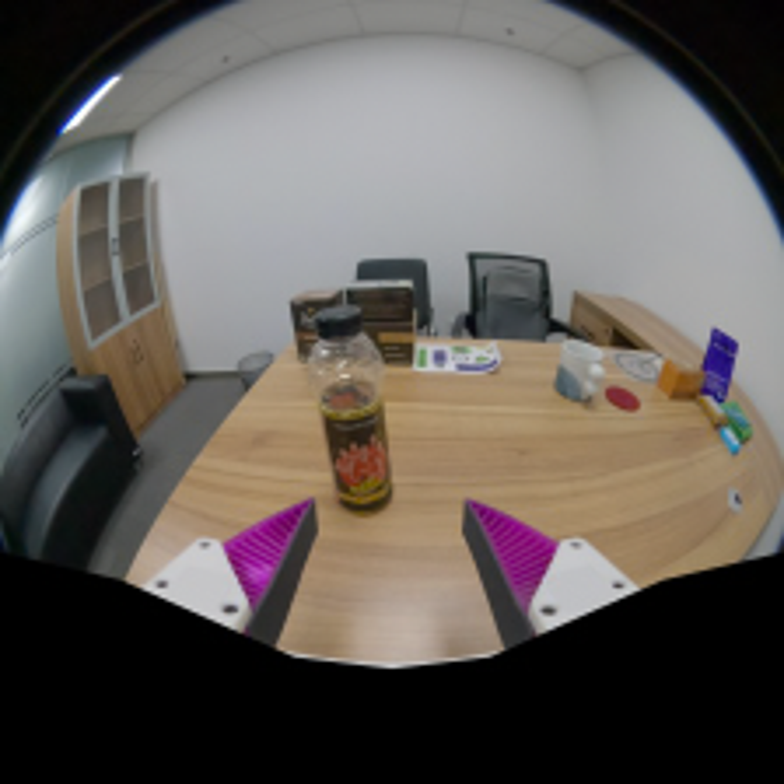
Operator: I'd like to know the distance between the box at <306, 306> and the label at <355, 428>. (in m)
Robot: About 0.421 m
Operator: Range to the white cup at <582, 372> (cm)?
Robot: About 47.6 cm
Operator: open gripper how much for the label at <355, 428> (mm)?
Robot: About 55 mm
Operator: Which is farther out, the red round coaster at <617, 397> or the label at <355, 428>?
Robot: The red round coaster
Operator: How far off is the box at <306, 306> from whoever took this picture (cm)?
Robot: About 60.9 cm
